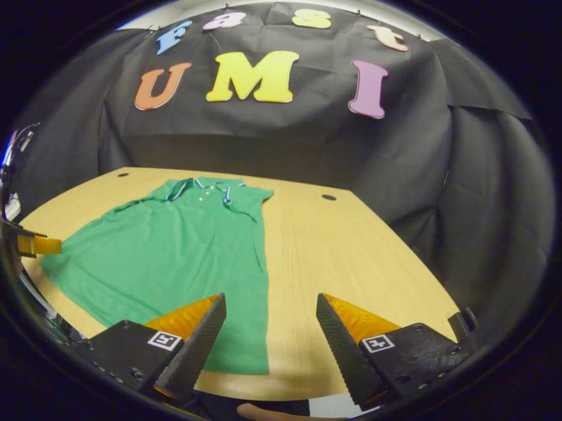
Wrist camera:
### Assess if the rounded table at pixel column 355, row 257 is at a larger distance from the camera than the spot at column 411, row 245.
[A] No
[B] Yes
[A] No

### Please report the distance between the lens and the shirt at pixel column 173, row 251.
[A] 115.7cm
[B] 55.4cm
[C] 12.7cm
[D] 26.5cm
[D] 26.5cm

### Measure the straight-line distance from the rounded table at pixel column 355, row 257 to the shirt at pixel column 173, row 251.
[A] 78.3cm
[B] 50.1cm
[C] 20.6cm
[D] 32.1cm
[D] 32.1cm

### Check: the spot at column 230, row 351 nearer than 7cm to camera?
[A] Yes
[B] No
[B] No

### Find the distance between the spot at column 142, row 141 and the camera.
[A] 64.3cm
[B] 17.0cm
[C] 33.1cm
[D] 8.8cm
[A] 64.3cm

